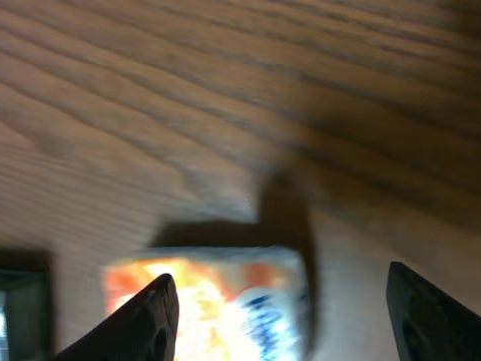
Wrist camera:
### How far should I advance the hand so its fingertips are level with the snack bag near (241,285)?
Approx. 2.3 cm

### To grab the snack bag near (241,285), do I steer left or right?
Left

